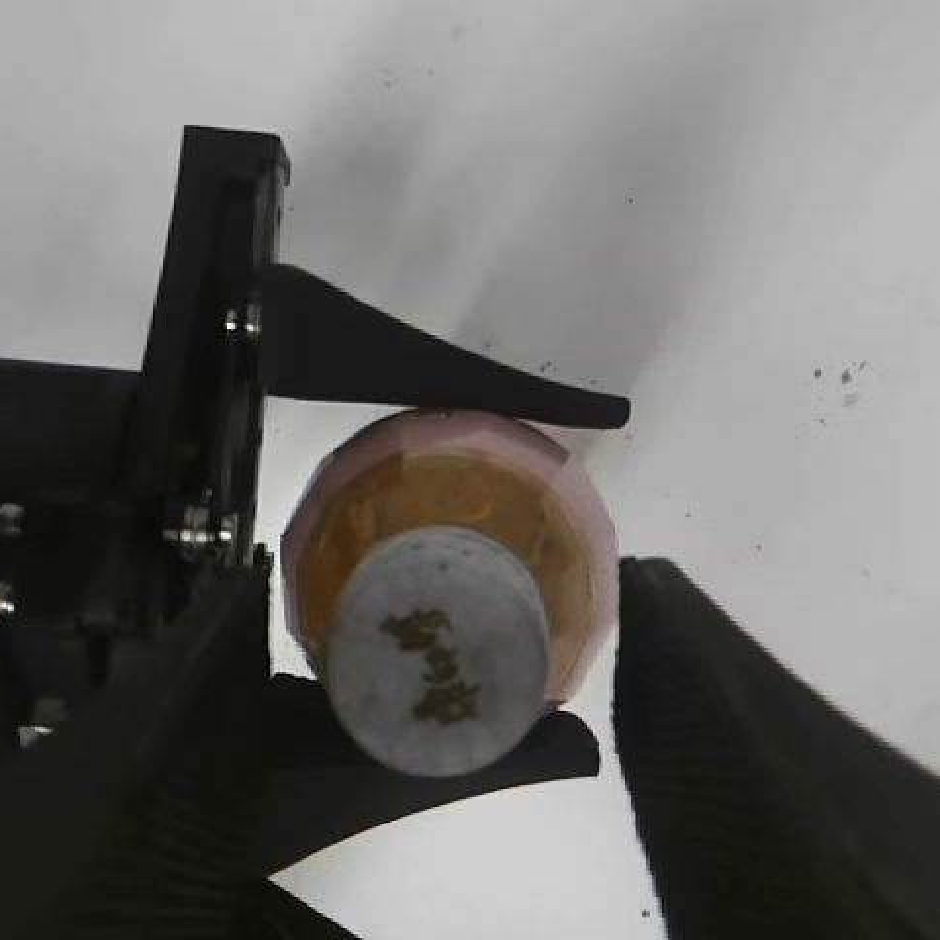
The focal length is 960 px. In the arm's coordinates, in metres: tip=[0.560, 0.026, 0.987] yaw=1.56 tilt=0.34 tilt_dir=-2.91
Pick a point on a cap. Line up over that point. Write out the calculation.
Cap: pixel (431, 674)
Going straight down, the gripper lands at: (445, 636)
Offset right in the image ≈ -0.002 m
Offset up in the image ≈ -0.004 m
Image right, in the arm's axes = (cos(yaw), sin(yaw)) = (cos(1.56), sin(1.56)) = (0.011, 1.000)
Image up, in the arm's axes = (-sin(yaw), cos(yaw)) = (-1.000, 0.011)
Move = offset right · image right + offset up · image up = -0.002 · (0.011, 1.000) + (-0.004) · (-1.000, 0.011) = (0.004, -0.002) m
New position = tip + move = (0.560, 0.026) + (0.004, -0.002) = (0.564, 0.024) m
Length of the move = √(0.004² + (-0.002)²) = 0.004 m
Already lined up (within 0.02 m)? 0.004 < 0.02, so yes
